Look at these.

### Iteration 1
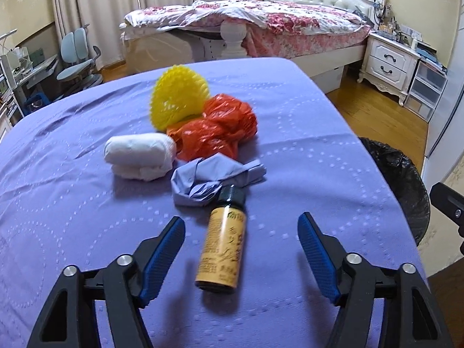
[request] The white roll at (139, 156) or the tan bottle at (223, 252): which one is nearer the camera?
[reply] the tan bottle

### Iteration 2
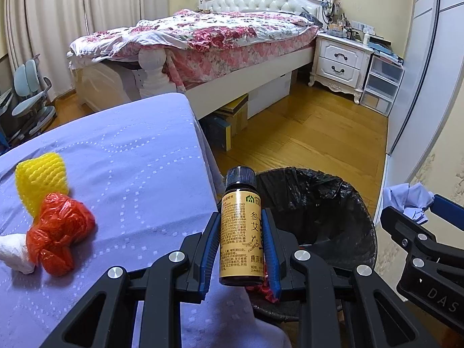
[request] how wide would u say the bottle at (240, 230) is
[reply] 2.2 centimeters
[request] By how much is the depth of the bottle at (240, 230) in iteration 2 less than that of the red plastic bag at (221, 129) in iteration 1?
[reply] 6.3 centimeters
